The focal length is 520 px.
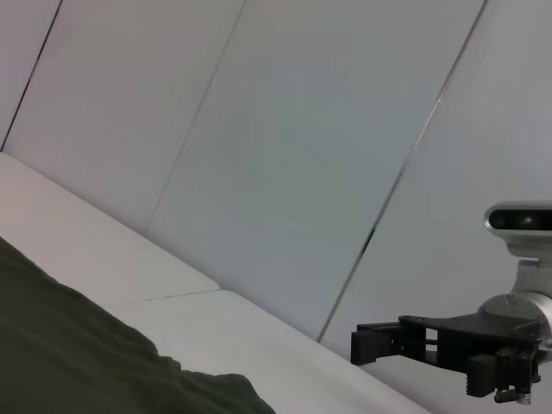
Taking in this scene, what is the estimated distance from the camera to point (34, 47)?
1.03m

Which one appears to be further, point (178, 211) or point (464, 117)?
point (178, 211)

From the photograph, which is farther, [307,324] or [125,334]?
[307,324]

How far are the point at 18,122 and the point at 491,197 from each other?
0.90 meters

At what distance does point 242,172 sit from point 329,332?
0.991 feet

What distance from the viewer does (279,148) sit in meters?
0.88

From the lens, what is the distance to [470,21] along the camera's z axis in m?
0.78

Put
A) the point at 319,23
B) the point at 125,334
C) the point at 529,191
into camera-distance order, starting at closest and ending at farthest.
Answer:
the point at 125,334 < the point at 529,191 < the point at 319,23

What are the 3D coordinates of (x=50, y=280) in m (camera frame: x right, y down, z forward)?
(-0.243, 0.078, 0.585)

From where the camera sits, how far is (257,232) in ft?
2.90

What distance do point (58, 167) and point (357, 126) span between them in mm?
592

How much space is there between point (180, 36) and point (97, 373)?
66.9 cm

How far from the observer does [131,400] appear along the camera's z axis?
437 mm

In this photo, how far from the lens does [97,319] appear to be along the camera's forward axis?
21.48 inches

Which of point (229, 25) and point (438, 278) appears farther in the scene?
point (229, 25)

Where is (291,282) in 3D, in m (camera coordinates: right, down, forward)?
(0.034, 0.118, 0.859)

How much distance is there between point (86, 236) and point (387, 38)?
0.56 meters

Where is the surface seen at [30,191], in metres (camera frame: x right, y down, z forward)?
(-0.407, -0.031, 0.900)

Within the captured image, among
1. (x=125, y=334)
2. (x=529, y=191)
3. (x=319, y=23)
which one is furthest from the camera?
(x=319, y=23)

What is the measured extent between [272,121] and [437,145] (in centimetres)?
26.8

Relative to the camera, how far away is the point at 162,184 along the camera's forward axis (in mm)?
956

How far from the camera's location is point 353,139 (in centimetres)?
83.2

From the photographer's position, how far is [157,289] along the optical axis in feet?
2.40
